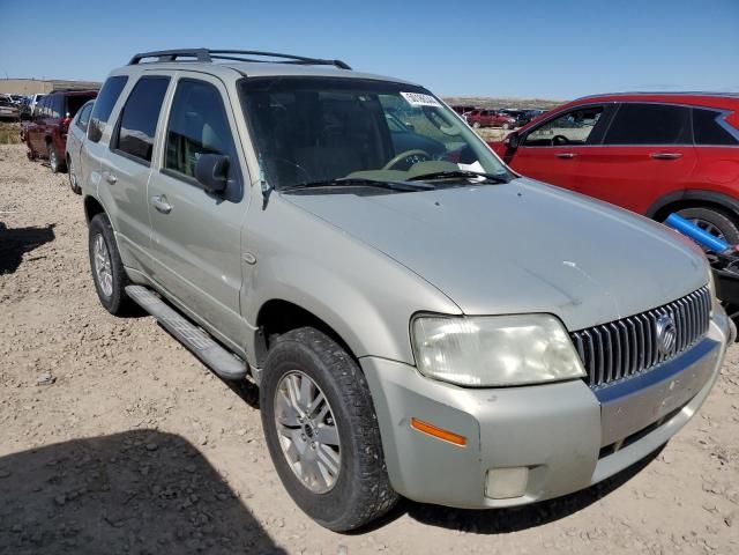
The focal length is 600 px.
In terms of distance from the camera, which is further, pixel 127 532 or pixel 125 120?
pixel 125 120

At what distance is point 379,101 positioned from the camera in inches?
144

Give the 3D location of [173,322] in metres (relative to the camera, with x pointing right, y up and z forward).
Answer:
(-1.22, -0.28, 3.75)

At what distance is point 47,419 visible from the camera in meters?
3.47

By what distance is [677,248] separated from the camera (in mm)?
2832

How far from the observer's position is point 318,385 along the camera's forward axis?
240cm

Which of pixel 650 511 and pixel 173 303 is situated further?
pixel 173 303

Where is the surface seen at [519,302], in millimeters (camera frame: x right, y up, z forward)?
(516, -86, 2076)

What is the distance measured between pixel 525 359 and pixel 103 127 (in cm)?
397

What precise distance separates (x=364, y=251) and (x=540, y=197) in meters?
1.39

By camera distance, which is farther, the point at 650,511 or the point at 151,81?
the point at 151,81

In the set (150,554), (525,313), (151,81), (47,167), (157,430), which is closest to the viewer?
(525,313)

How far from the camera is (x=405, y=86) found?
3943 millimetres

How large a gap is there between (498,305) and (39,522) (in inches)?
85.7

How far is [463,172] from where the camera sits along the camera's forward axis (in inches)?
136

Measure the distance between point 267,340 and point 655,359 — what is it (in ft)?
5.64

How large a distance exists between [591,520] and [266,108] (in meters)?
2.53

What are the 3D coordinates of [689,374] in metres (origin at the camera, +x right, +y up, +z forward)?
(1.30, -0.39, 2.45)

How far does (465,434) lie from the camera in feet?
6.47

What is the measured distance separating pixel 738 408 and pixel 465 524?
7.06 ft

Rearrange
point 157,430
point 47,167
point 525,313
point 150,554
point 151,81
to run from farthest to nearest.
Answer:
point 47,167 → point 151,81 → point 157,430 → point 150,554 → point 525,313

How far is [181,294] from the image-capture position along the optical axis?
12.0 feet

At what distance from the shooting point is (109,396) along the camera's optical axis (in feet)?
12.3
